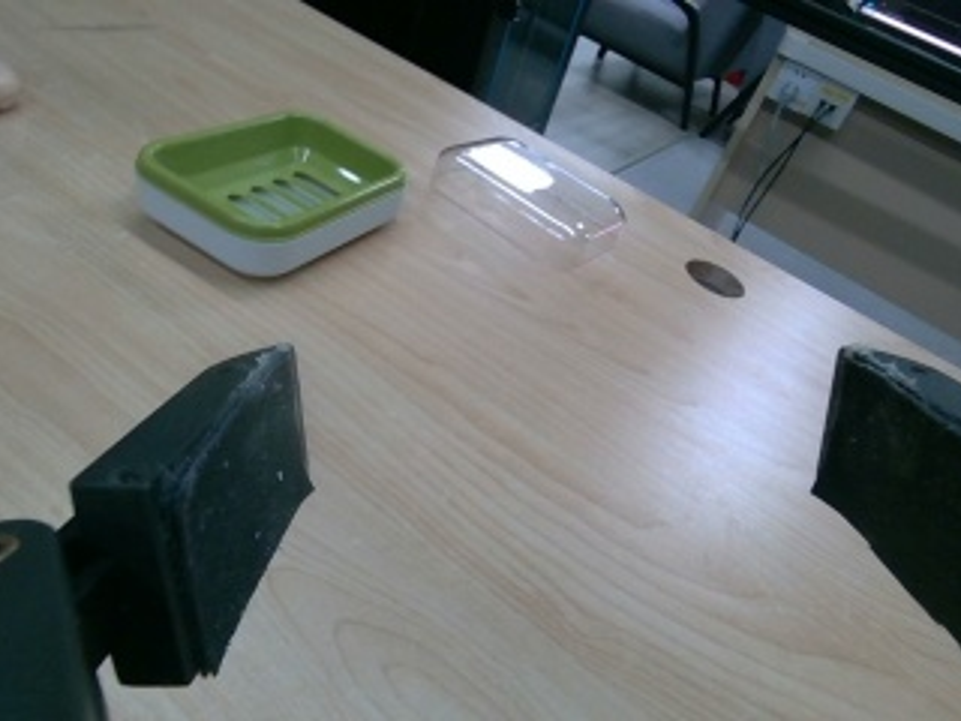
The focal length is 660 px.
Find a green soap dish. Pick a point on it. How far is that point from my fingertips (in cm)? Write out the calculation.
Where the fingertips would meet: pixel (579, 398), depth ≈ 11.2 cm
Green soap dish: pixel (268, 187), depth ≈ 37.9 cm
Ahead = object depth - fingertip depth = 37.9 - 11.2 = 26.7 cm
Right of the fingertips ≈ -15.9 cm
Down from the fingertips ≈ -10.7 cm
Distance = √(ahead² + right² + down²) = √(26.7² + (-15.9)² + (-10.7)²) = 32.9 cm
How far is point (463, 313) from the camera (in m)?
0.362
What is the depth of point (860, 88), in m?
1.288
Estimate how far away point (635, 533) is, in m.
0.278
